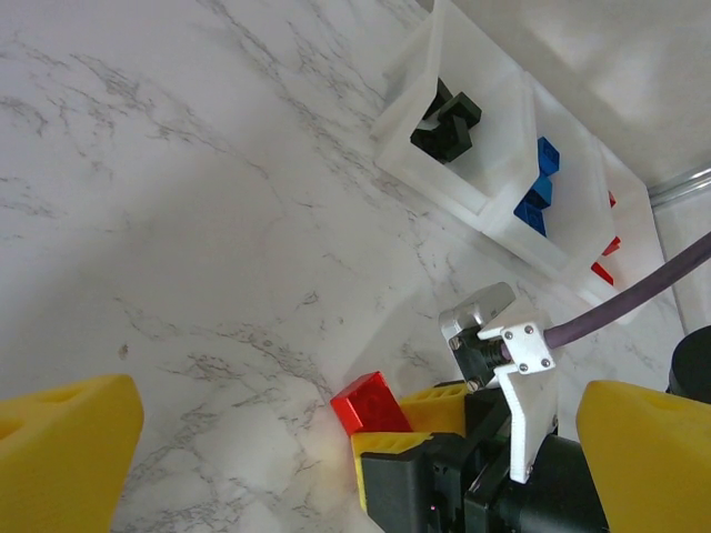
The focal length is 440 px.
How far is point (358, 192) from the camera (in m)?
0.353
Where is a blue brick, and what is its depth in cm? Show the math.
Position in the image: (549, 158)
Endpoints: (548, 142), (548, 176)
Apparent size = 176 - 142 = 34 px
True size: about 3.9 cm
Distance = focal length * true size / apparent size = 440 * 3.9 / 34 = 50.5 cm
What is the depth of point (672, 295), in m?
0.693
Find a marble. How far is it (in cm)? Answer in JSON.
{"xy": [208, 241], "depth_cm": 26.2}
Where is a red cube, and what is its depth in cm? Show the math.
Position in the image: (367, 405)
Endpoints: (343, 427), (394, 399)
Apparent size = sqrt((394 - 343)^2 + (427 - 399)^2) = 58 px
True size: about 3.6 cm
Distance = focal length * true size / apparent size = 440 * 3.6 / 58 = 27.3 cm
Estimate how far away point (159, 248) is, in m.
0.244
